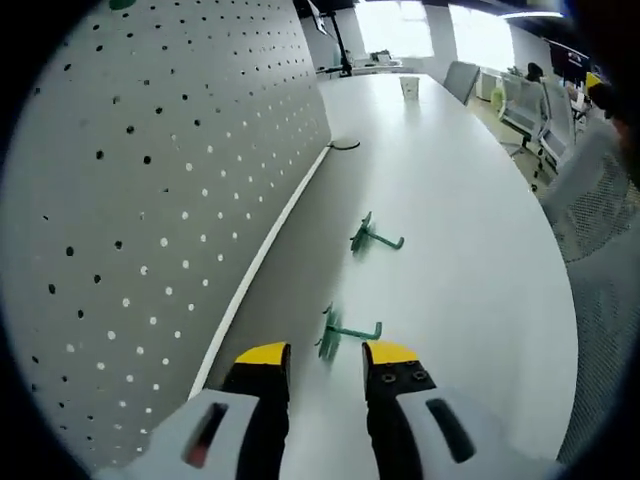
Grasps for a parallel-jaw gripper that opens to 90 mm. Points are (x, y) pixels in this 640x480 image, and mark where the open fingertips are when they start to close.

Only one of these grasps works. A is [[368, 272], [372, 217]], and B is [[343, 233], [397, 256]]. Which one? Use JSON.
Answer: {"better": "B", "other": "slips"}

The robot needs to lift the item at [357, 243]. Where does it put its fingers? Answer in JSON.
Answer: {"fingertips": [[350, 231], [399, 248]]}

